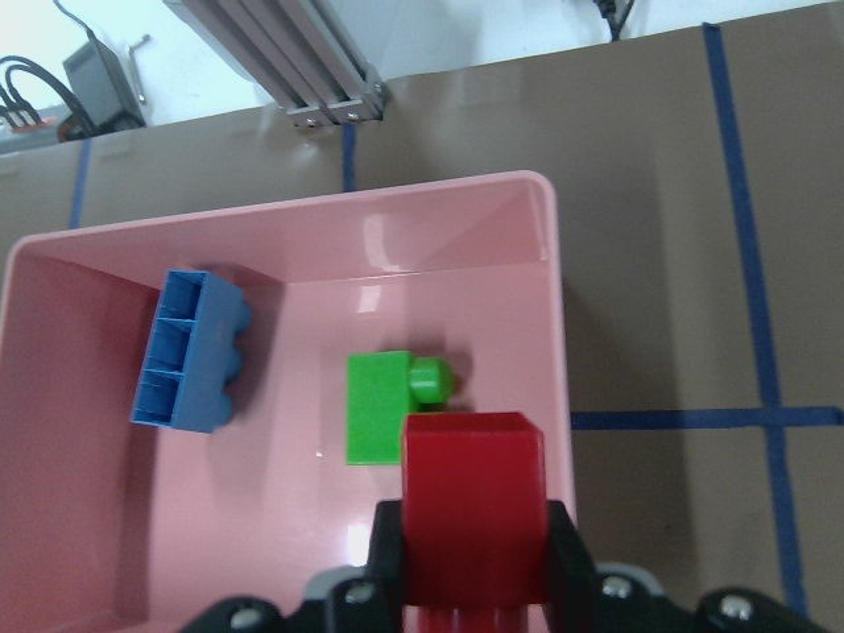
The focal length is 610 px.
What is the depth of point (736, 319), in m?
0.333
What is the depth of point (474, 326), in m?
0.374
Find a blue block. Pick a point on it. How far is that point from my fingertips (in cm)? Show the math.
Where the fingertips would meet: pixel (469, 537), depth ≈ 16.0 cm
Blue block: pixel (191, 359), depth ≈ 36.4 cm
Forward = object depth − fingertip depth = 36.4 − 16.0 = 20.4 cm
Right of the fingertips ≈ -15.0 cm
Down from the fingertips ≈ -3.2 cm
Straight-line distance = √(forward² + right² + down²) = √(20.4² + (-15.0)² + (-3.2)²) = 25.5 cm
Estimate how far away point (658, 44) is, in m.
0.381
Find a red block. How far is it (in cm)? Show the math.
Pixel: (472, 504)
Edge pixels: (475, 414), (475, 608)
Size in pixels = 608 − 414 = 194 px
Physical size ≈ 4.4 cm
Distance = focal length × physical size / size in pixels = 610 × 4.4 / 194 = 13.8 cm
